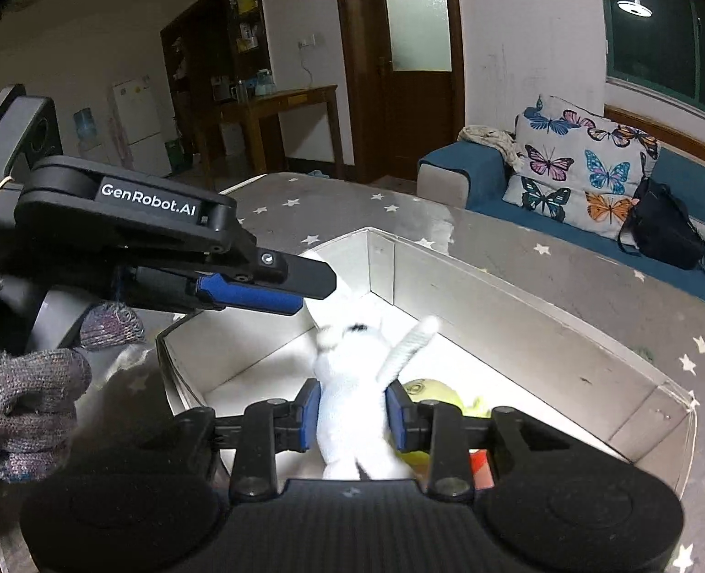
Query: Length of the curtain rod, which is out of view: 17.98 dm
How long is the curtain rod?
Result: The curtain rod is 17.98 dm long.
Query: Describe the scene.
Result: A black gripper holds a white plush toy over an open box on a table with a star-patterned cover. Another gripper and a gloved hand are at the left. A sofa, a door and wooden furniture are in the background.
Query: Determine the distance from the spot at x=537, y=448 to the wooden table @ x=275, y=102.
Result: 221.7cm.
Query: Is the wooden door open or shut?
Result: The wooden door looks shut.
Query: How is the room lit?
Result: The room is dimly lit indoors, with the background darker than the box.
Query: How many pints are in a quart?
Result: There are 2 pints in a quart.
